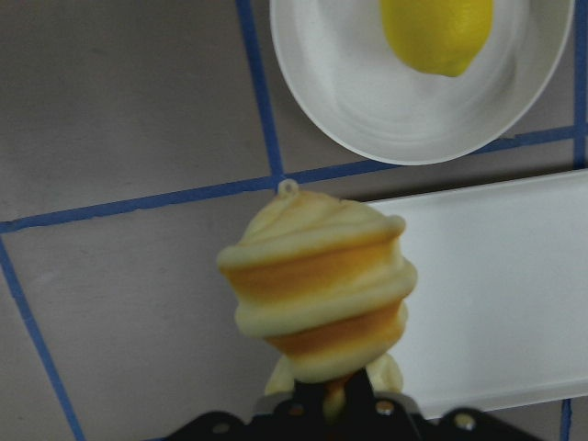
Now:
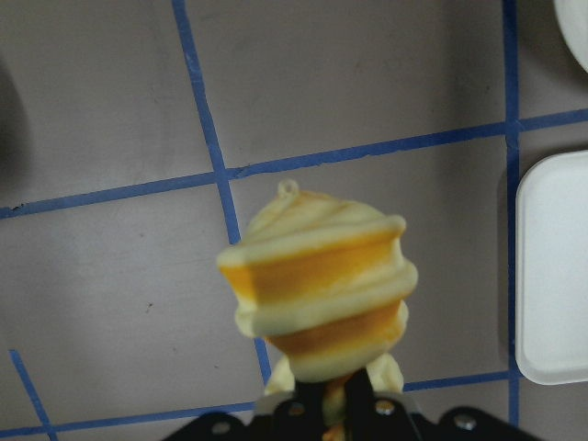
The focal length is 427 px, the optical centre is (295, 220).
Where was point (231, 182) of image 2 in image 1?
[2, 235]
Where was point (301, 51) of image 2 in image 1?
[54, 108]
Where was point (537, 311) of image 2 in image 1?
hidden
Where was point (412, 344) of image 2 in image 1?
[215, 391]
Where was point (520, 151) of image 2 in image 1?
hidden
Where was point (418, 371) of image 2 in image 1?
hidden
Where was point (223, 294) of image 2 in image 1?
[13, 346]
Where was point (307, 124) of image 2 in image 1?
[71, 178]
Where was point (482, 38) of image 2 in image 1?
[235, 96]
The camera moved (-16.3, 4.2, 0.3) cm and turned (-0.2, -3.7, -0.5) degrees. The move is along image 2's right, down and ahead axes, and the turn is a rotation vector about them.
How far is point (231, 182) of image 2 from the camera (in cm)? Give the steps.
In image 1: (2, 235)
Lens distortion: small
Corrected for the turn = (2, 235) rotated by (0.2, 3.7, 0.5) degrees = (41, 231)
Disparity in x = 41 - 231 = -190 px
Pixels from centre = 41 - 295 = -254 px
Depth = (focal length * move right - pixels from centre * move ahead) / disparity = (427 * (-16.3) - (-254) * 0.3) / (-190) = (-6960.1 - (-76.2)) / (-190) = -6883.9 / (-190) = 36.2 cm
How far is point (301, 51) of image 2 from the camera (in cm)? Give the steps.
In image 1: (54, 108)
Lens distortion: small
Corrected for the turn = (54, 108) rotated by (0.2, 3.7, 0.5) degrees = (90, 108)
Disparity in x = 90 - 301 = -211 px
Pixels from centre = 90 - 295 = -205 px
Depth = (focal length * move right - pixels from centre * move ahead) / disparity = (427 * (-16.3) - (-205) * 0.3) / (-211) = (-6960.1 - (-61.5)) / (-211) = -6898.6 / (-211) = 32.7 cm
